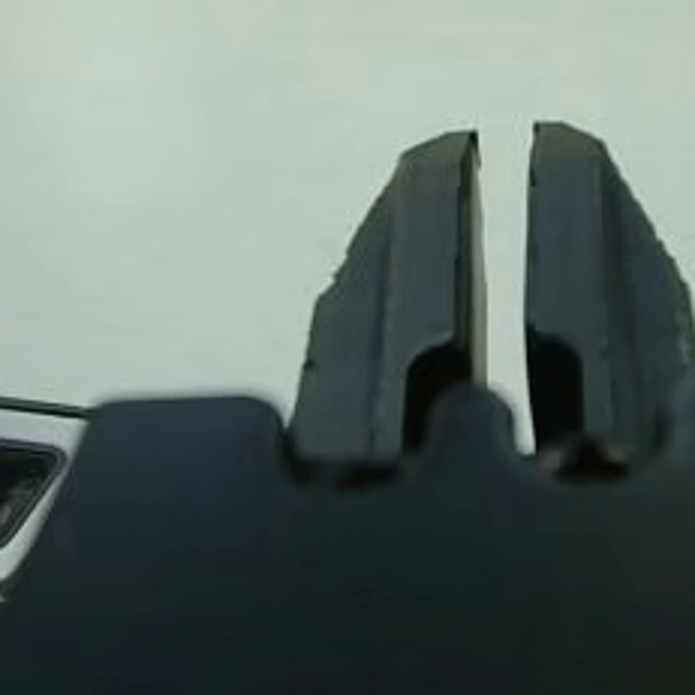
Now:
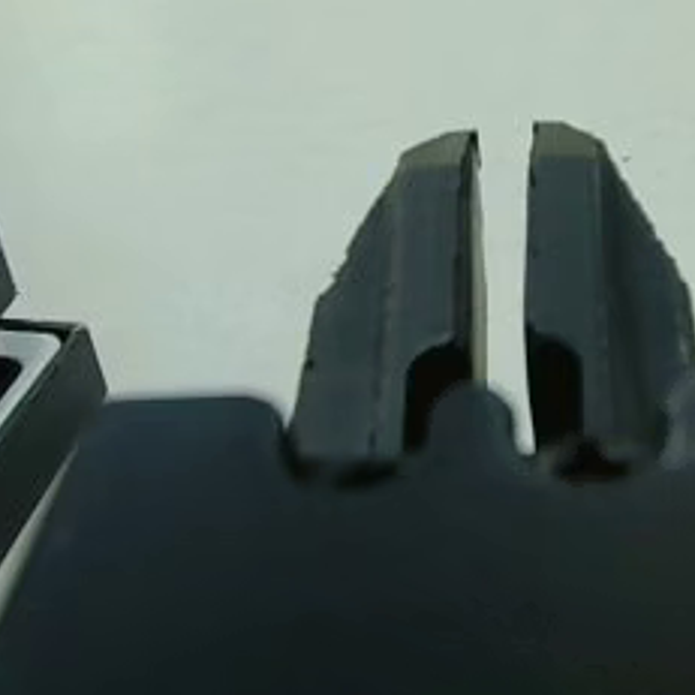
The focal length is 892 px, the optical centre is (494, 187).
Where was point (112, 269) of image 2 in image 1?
[136, 342]
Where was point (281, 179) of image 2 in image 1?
[308, 255]
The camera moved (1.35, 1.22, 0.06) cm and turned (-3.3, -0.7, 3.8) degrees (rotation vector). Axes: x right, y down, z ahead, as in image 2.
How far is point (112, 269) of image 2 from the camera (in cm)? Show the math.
Same point in image 1: (136, 342)
Lens distortion: small
With the camera's turn undone = (136, 342) rotated by (3.3, 0.7, -3.8) degrees = (161, 312)
Parallax in x = 161 - 112 = 49 px
Pixels from centre = 161 - 494 = -333 px
Depth = (focal length × move right - pixels from centre × move ahead) / parallax = (892 × 1.35 - (-333) × 0.06) / 49 = (1204.2 - (-19.98)) / 49 = 1224.18 / 49 = 25.0 cm
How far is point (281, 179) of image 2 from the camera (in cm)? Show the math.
Same point in image 1: (308, 255)
Lens distortion: small
With the camera's turn undone = (308, 255) rotated by (3.3, 0.7, -3.8) degrees = (323, 215)
Parallax in x = 323 - 281 = 42 px
Pixels from centre = 323 - 494 = -171 px
Depth = (focal length × move right - pixels from centre × move ahead) / parallax = (892 × 1.35 - (-171) × 0.06) / 42 = (1204.2 - (-10.26)) / 42 = 1214.46 / 42 = 28.9 cm
